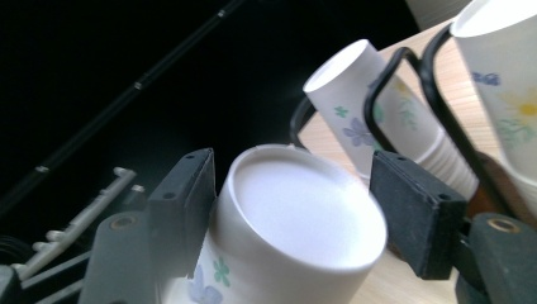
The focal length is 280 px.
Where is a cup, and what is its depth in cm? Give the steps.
Location: (295, 242)
Endpoints: (213, 214), (359, 285)
Size in the image = √((359 - 213)² + (285 - 214)²) = 162 px
Actual size ≈ 4.4 cm
Distance from the camera = focal length × actual size / size in the image = 280 × 4.4 / 162 = 7.6 cm
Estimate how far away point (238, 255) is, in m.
0.072
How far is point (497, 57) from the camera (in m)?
0.103
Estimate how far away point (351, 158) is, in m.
0.208
